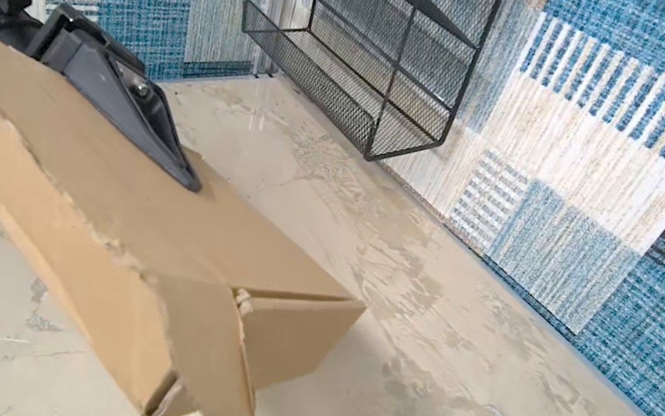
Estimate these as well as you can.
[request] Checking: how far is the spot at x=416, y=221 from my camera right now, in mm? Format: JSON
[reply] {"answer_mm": 647}
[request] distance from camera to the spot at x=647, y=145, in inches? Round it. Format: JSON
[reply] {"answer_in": 20}
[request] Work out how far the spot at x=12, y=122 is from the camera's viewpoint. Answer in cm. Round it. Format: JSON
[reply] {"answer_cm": 15}
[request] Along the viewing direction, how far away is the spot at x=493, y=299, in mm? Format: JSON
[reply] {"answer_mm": 572}
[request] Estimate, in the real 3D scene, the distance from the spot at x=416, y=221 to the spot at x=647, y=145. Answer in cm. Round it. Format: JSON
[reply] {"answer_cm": 25}
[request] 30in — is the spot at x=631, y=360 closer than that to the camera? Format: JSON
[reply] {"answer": true}
